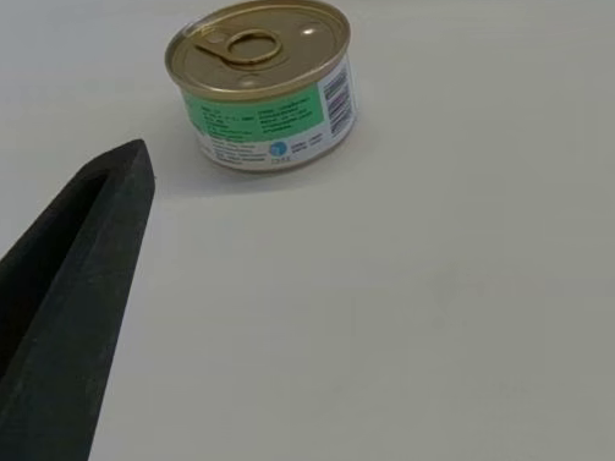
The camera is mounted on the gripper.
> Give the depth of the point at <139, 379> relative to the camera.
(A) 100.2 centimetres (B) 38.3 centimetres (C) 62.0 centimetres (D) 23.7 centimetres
(D)
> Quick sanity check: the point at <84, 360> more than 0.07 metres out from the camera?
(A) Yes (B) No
(A)
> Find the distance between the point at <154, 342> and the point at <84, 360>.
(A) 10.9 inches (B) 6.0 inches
(B)
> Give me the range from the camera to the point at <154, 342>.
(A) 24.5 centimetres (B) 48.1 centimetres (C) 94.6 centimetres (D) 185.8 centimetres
(A)
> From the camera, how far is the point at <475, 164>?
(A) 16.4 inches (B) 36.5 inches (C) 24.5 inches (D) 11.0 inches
(D)
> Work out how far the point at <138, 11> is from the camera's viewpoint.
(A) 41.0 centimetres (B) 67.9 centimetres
(A)
